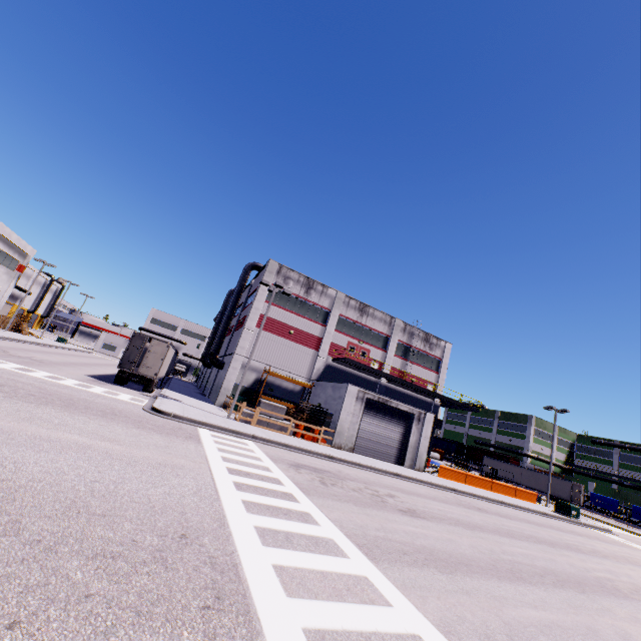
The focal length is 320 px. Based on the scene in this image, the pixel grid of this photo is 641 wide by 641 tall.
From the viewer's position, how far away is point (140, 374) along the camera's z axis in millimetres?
23250

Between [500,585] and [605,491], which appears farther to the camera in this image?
[605,491]

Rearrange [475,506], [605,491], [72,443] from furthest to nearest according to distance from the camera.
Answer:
1. [605,491]
2. [475,506]
3. [72,443]

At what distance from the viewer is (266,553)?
550 cm

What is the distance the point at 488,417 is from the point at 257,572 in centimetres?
8807

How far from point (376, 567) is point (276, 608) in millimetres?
2953

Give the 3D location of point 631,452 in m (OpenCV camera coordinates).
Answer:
(63.80, 27.02, 65.75)

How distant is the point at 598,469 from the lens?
6944 cm

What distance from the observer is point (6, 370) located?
49.8ft

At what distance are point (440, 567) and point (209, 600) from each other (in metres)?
5.85

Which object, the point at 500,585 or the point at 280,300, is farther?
the point at 280,300

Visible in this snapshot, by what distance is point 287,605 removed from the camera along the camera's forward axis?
4.27 m

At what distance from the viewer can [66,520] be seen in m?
4.62

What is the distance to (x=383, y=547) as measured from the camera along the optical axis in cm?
751

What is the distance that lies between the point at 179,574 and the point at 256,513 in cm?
314

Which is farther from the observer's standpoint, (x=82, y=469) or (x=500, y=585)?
(x=500, y=585)

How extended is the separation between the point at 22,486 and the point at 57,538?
173 centimetres

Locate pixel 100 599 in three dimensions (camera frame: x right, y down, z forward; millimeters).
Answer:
(-2327, 2953, 3393)

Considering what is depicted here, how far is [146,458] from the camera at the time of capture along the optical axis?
338 inches

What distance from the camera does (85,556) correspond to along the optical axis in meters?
3.99

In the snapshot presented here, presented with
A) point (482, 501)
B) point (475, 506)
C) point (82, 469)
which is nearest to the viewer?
point (82, 469)

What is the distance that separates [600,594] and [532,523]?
12051 mm

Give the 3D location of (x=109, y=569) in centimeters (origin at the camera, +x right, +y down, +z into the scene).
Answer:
(-256, 302, 389)
